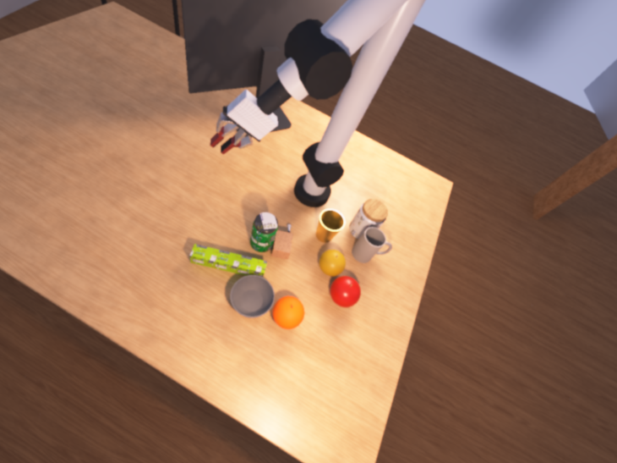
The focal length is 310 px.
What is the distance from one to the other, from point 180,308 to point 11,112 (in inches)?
32.80

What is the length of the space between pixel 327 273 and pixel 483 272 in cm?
177.2

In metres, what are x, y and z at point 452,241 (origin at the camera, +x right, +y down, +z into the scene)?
(1.040, 0.074, 2.281)

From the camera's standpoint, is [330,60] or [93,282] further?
[93,282]

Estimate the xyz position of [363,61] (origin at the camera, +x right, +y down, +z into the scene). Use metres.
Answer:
(0.117, -0.367, 0.670)

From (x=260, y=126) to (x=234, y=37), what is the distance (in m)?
0.42

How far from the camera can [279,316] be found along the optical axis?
756 millimetres

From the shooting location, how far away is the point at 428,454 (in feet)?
4.99

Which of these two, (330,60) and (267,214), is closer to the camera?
(330,60)

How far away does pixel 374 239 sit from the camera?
95.5cm

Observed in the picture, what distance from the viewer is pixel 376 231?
3.041 ft

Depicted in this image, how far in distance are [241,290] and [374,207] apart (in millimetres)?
448

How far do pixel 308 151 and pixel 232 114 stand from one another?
33.3cm

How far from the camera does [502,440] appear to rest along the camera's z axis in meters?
1.64

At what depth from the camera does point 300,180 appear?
1034 millimetres

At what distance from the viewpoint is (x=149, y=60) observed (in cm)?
122.0

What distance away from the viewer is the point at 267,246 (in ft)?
2.87

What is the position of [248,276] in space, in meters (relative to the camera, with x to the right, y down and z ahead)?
(-0.157, 0.116, 0.809)

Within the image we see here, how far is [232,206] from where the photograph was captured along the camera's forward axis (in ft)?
3.14

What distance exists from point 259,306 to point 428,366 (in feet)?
4.39
